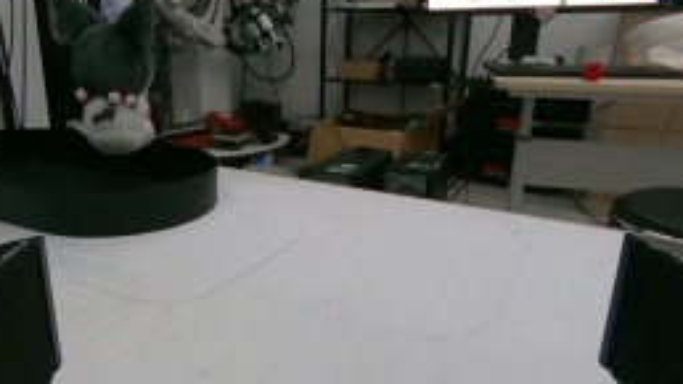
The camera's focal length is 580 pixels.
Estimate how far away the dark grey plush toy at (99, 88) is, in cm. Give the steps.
Actual size ≈ 10.2 cm
Opposite edges: (97, 146), (102, 17)
Size in the image = √((102 - 97)² + (146 - 17)²) = 129 px
Distance from the camera = focal length × actual size / size in the image = 580 × 10.2 / 129 = 45.9 cm
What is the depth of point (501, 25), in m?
2.93
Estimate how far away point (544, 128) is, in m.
2.54
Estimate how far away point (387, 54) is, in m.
3.29
